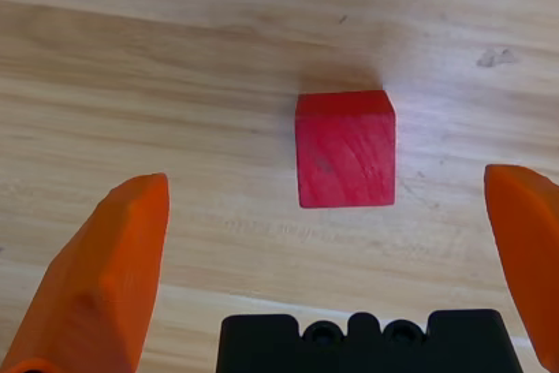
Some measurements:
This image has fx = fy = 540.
<question>width check, the red cube at [345, 129] vs 3 inches: is it wider
True or false?</question>
<answer>False.</answer>
<question>depth of the red cube at [345, 129]
A rough figure will do. Say it as you would aloud.</question>
<answer>Eight inches.</answer>
